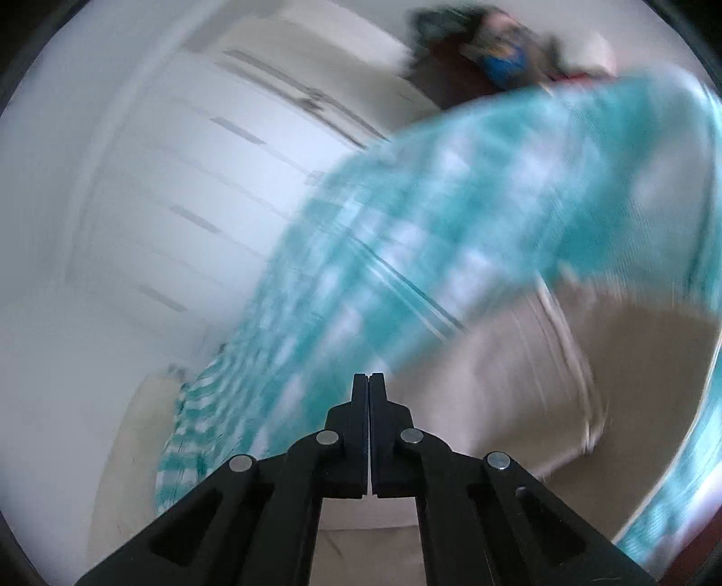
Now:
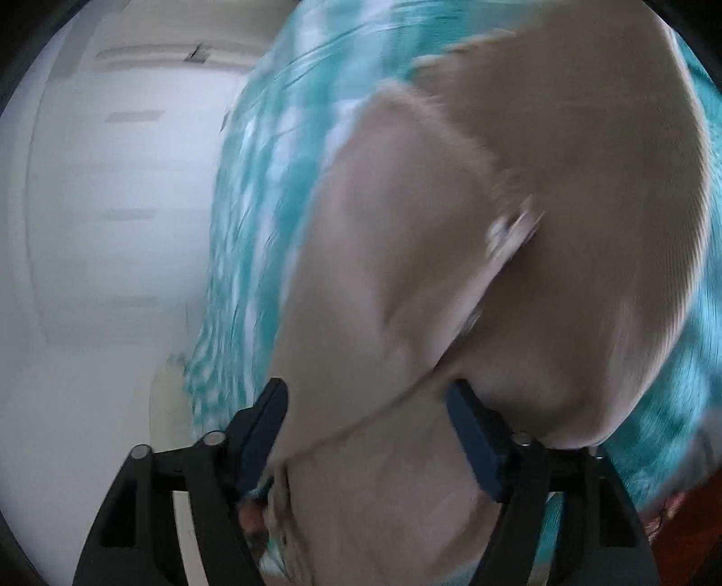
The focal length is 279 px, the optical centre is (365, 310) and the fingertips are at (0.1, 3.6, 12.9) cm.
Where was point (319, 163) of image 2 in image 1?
[436, 301]
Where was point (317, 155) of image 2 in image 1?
[435, 292]
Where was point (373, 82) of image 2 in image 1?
[511, 254]
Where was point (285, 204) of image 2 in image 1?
[380, 313]
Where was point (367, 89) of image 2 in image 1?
[502, 257]
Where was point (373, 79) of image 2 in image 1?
[511, 249]
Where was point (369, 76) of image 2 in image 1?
[506, 244]
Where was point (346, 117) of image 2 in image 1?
[474, 271]
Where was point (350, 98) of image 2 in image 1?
[482, 253]
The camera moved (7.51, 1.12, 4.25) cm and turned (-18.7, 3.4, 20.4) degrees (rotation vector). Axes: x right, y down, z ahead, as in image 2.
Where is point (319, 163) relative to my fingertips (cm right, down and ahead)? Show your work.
In image 1: (436, 301)
Lens distortion: too large to triangulate
Depth by eye ≈ 22.8 cm
Right of the camera ≈ -4.2 cm
Down from the camera ≈ -13.5 cm
Offset = (right, down, depth) - fingertips = (-4.2, -13.5, 22.8) - (0.1, 3.6, 12.9) = (-4.3, -17.1, 9.9) cm
Between the fingers? no
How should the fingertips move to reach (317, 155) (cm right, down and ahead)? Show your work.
In image 1: (435, 292)
Lens distortion: too large to triangulate
Depth by eye ≈ 23.1 cm
Right of the camera ≈ -4.5 cm
Down from the camera ≈ -14.6 cm
Offset = (right, down, depth) - fingertips = (-4.5, -14.6, 23.1) - (0.1, 3.6, 12.9) = (-4.6, -18.2, 10.2) cm
Between the fingers? no
